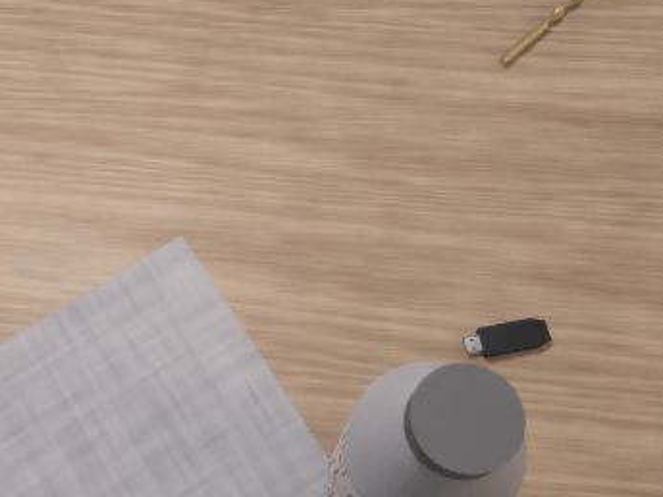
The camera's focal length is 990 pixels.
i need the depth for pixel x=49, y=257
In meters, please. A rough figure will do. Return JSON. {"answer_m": 0.46}
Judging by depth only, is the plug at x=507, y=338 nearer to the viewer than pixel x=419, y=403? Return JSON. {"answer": false}
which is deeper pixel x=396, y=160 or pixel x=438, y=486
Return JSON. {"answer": "pixel x=396, y=160"}
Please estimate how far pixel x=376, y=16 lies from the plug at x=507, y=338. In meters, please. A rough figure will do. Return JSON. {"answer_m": 0.18}
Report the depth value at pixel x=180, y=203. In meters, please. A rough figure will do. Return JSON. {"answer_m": 0.48}
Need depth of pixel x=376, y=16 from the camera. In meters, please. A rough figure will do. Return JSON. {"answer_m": 0.52}
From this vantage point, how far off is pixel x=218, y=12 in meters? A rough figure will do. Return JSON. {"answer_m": 0.51}
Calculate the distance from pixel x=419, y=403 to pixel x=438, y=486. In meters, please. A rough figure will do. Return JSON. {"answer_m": 0.03}
